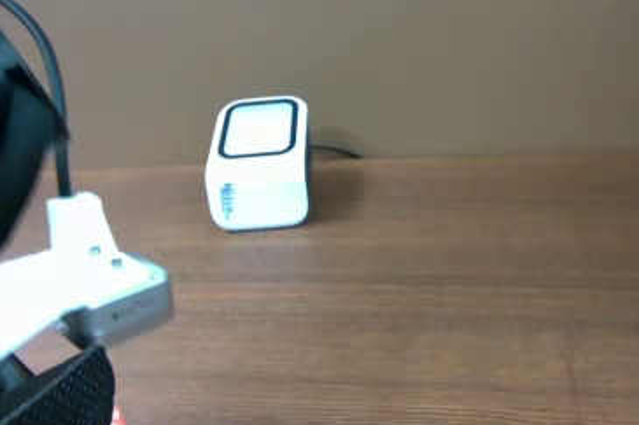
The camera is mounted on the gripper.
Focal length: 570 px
Please estimate how far the white barcode scanner lies ahead of the gripper tips along its pointing axis. Tell me briefly.
Answer: About 0.386m.
What's the sideways correction so the jaws line up with the white barcode scanner? Tell me briefly.
Answer: It comes to 0.116m left.
